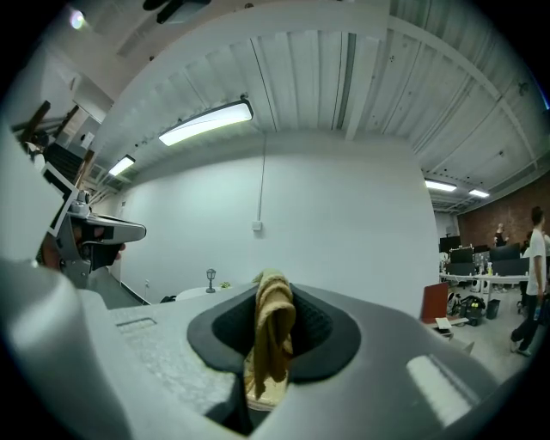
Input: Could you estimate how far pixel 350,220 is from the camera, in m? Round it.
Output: 1.03 metres
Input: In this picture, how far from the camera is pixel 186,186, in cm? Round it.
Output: 151 centimetres
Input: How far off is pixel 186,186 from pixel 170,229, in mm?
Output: 594 millimetres
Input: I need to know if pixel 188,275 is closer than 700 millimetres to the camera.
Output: No
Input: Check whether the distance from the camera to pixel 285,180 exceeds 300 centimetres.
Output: No
